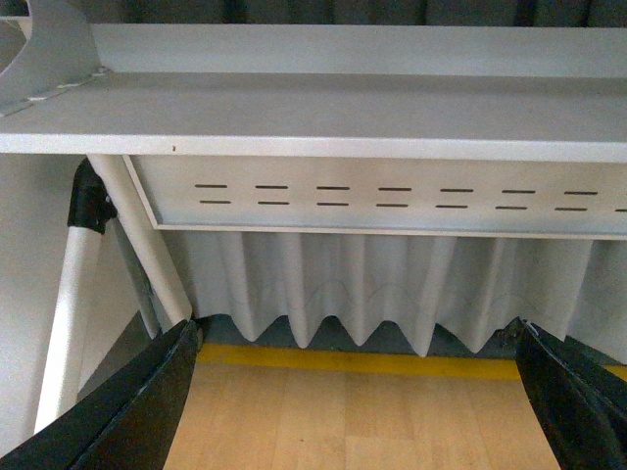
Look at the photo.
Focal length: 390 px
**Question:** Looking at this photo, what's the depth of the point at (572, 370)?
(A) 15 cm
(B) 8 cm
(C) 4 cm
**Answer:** B

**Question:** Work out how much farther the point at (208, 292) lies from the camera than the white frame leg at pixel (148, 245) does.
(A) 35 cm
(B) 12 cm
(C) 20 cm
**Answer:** C

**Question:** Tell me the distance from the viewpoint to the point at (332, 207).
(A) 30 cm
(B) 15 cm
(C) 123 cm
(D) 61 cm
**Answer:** D

